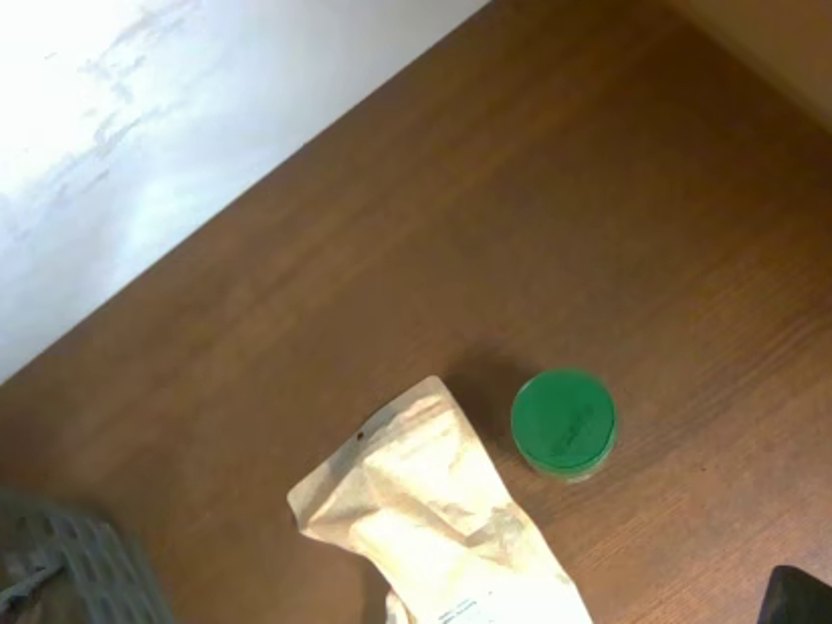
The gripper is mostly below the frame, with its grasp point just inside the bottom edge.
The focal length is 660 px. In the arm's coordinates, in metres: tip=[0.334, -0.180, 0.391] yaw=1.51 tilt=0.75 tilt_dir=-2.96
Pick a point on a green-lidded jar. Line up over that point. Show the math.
Green-lidded jar: at (564, 410)
Where the gripper would land: (550, 571)
Offset right in the picture ≈ 0.017 m
Offset up in the picture ≈ 0.098 m
Picture right, in the arm's axes = (cos(yaw), sin(yaw)) = (cos(1.51), sin(1.51)) = (0.061, 0.998)
Picture up, in the arm's axes = (-sin(yaw), cos(yaw)) = (-0.998, 0.061)
Move = offset right · picture right + offset up · picture up = 0.017 · (0.061, 0.998) + 0.098 · (-0.998, 0.061) = (-0.097, 0.023) m
Goal = tip + move = (0.334, -0.180) + (-0.097, 0.023) = (0.237, -0.157) m
Length of the move = √((-0.097)² + 0.023²) = 0.100 m
Lined up before the move (within 0.02 m)? 0.100 ≥ 0.02, so no
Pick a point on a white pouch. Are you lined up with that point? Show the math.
White pouch: at (402, 497)
Where the gripper would land: (550, 571)
Offset right in the picture ≈ -0.100 m
Offset up in the picture ≈ 0.050 m
Picture right, in the arm's axes = (cos(yaw), sin(yaw)) = (cos(1.51), sin(1.51)) = (0.061, 0.998)
Picture up, in the arm's axes = (-sin(yaw), cos(yaw)) = (-0.998, 0.061)
Move = offset right · picture right + offset up · picture up = -0.100 · (0.061, 0.998) + 0.050 · (-0.998, 0.061) = (-0.056, -0.097) m
Goal = tip + move = (0.334, -0.180) + (-0.056, -0.097) = (0.278, -0.277) m
Length of the move = √((-0.056)² + (-0.097)²) = 0.112 m
Lined up (within 0.02 m)? 0.112 ≥ 0.02, so no
